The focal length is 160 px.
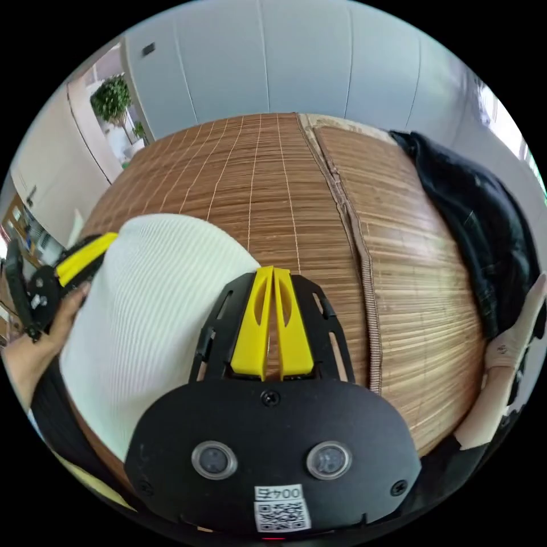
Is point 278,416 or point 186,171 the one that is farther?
point 186,171

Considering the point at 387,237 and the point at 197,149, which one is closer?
the point at 387,237

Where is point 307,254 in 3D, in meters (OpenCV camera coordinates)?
(0.042, -0.030, 0.204)

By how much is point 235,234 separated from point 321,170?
23.7 cm

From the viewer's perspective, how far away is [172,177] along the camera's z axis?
31.3cm

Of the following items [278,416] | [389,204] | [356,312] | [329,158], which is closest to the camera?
[278,416]

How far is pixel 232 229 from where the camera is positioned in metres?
0.228

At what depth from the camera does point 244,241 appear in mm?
218

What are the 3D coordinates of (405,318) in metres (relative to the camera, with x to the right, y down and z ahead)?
(0.171, 0.053, 0.162)

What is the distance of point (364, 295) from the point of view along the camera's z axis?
178 millimetres

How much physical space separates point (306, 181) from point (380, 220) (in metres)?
0.154

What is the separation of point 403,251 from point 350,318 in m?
0.149

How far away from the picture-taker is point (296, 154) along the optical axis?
0.321 meters

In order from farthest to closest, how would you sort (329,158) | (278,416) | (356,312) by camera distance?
(329,158) → (356,312) → (278,416)

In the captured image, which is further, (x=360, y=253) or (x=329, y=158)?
(x=329, y=158)

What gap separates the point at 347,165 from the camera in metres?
0.301

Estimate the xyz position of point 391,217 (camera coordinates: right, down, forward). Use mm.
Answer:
(211, -109, 230)

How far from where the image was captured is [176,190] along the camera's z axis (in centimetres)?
28.3

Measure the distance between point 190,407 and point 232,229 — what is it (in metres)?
0.225

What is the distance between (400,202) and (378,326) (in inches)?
10.95

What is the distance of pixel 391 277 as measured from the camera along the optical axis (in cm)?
18.4

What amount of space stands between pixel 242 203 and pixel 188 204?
0.109m

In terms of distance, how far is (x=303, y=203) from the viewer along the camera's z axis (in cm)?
24.2
